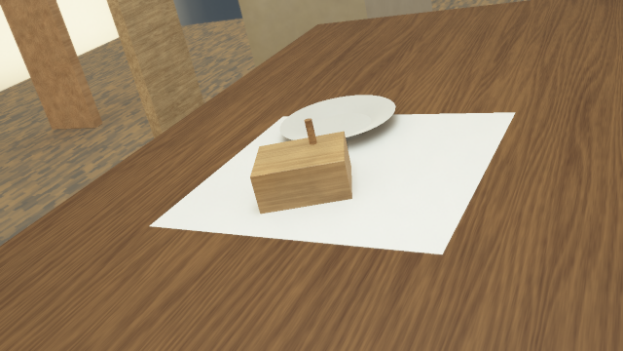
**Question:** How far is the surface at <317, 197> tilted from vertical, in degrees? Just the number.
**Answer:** 0

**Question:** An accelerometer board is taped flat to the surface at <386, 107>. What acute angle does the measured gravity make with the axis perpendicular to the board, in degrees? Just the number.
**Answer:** 18

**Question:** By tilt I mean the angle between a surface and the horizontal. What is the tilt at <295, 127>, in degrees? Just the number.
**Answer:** 20

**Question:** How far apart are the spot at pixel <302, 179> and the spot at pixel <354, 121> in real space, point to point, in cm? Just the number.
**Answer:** 20.4

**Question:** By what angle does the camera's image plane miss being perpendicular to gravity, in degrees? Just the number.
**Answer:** 65

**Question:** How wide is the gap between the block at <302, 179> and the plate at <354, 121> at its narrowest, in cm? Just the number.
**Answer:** 4.3

